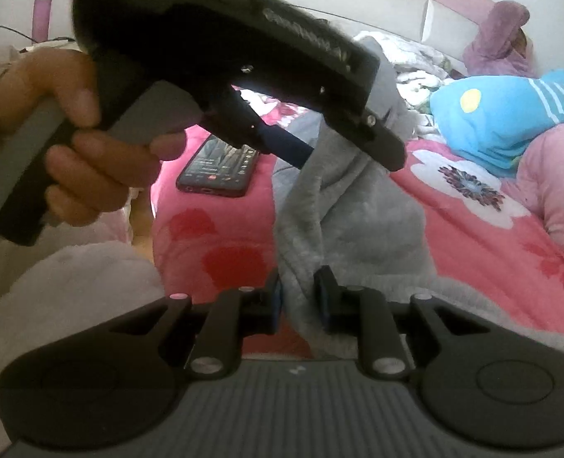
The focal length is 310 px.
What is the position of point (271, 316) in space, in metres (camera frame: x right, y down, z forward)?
(-0.003, 0.027, 0.092)

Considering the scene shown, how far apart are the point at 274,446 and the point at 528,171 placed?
54.4 centimetres

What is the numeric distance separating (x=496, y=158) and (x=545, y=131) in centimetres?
11.3

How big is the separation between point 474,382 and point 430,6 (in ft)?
4.293

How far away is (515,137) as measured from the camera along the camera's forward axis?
39.8cm

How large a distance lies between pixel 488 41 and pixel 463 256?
946 millimetres

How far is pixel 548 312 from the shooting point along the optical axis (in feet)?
0.916

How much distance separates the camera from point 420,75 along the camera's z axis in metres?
0.880

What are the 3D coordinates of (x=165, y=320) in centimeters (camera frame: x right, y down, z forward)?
(-3.1, 2.5, 7.6)

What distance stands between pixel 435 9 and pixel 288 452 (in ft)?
4.419

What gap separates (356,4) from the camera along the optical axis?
824mm

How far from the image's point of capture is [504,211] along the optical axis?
0.456m

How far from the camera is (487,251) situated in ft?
1.223

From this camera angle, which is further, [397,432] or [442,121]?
[442,121]

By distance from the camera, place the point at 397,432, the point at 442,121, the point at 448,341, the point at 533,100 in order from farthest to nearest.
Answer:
the point at 442,121, the point at 533,100, the point at 448,341, the point at 397,432

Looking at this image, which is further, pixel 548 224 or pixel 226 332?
pixel 548 224

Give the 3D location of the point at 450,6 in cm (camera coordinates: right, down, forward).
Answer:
(67.1, -89.4, 87.0)

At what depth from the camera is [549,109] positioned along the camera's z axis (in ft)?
1.172

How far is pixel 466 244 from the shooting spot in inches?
14.82

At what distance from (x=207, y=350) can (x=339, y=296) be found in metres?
0.049

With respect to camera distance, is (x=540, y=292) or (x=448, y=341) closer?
(x=448, y=341)

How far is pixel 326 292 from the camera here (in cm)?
10.1

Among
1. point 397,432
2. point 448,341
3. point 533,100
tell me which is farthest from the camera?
point 533,100
